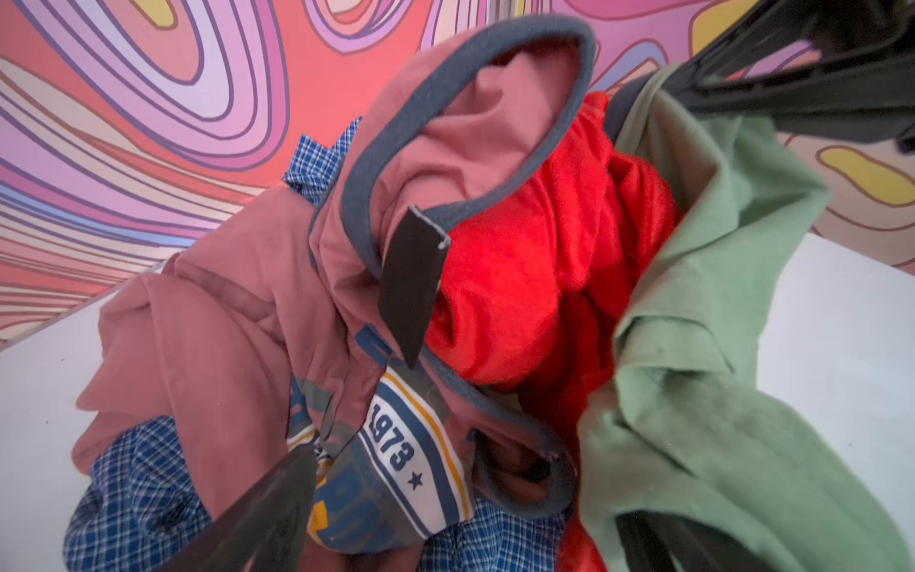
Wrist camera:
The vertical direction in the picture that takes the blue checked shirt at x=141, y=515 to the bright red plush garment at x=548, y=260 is up.
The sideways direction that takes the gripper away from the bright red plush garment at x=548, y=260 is left.
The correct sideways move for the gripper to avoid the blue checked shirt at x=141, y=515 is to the right.
